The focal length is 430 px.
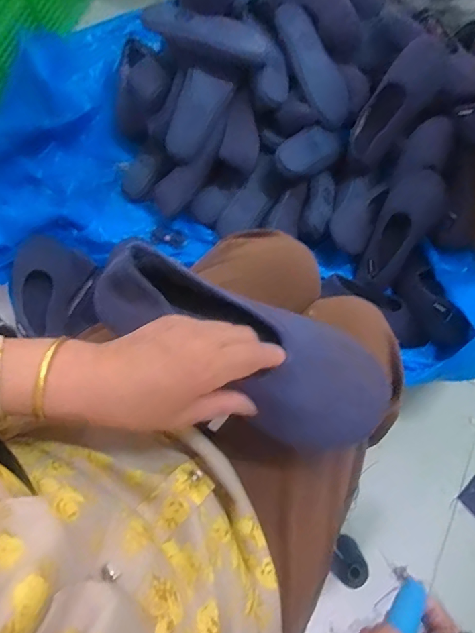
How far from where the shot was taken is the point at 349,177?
92.1 centimetres

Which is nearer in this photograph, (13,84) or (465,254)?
(465,254)

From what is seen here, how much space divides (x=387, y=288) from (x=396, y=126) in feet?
1.064

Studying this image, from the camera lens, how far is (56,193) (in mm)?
983

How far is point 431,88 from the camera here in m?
0.812

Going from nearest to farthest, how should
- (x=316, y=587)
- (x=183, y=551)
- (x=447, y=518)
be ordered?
(x=183, y=551), (x=316, y=587), (x=447, y=518)

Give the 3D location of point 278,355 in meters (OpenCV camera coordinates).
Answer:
(0.030, 0.029, 0.317)

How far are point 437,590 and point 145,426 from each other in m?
0.804

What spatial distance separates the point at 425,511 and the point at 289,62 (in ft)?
3.037

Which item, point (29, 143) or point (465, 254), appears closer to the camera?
point (465, 254)

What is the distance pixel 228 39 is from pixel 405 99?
35.8 centimetres

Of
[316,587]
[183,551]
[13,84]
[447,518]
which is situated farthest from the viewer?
[13,84]

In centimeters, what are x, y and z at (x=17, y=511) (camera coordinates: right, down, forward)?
(-9.9, 8.7, 19.2)

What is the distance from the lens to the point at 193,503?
1.002 feet

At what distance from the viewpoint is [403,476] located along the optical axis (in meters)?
0.863

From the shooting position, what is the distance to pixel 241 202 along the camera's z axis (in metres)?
0.914

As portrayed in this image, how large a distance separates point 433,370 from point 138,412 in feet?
1.787

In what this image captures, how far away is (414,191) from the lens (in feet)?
2.665

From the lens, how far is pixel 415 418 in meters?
0.887

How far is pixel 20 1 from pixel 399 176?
899mm

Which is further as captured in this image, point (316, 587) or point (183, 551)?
point (316, 587)

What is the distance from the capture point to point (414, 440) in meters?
0.878

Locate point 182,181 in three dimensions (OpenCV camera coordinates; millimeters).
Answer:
(-115, -284, 901)
